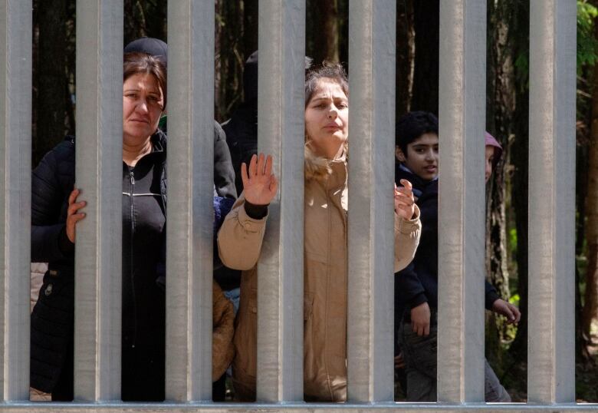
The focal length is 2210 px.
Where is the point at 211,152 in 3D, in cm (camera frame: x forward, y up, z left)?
(592, 14, 23)

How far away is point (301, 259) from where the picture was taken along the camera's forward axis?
5934mm

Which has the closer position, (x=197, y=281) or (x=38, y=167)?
(x=197, y=281)

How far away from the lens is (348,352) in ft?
19.5

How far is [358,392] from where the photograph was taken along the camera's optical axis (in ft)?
19.4

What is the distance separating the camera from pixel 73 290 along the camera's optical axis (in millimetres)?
6937

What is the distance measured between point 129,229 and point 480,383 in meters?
1.47

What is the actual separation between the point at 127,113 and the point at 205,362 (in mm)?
1401

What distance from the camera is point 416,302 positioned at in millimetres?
8898

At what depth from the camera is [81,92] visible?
5895 millimetres

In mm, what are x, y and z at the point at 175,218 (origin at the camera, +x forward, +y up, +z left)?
(5875, -32, 327)

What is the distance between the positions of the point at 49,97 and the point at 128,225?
9.58m

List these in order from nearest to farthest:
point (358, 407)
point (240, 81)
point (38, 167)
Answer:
point (358, 407) < point (38, 167) < point (240, 81)

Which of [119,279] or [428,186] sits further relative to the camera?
[428,186]

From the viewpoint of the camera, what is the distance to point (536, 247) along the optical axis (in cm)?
602

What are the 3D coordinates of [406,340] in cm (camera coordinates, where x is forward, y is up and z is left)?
(926, -56, -45)

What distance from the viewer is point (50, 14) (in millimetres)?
16328

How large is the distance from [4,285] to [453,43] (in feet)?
4.48

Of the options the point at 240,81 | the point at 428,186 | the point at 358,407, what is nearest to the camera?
the point at 358,407

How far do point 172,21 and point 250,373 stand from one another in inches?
49.6

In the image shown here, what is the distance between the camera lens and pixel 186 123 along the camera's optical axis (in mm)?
5871

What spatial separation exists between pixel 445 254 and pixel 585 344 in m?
14.3
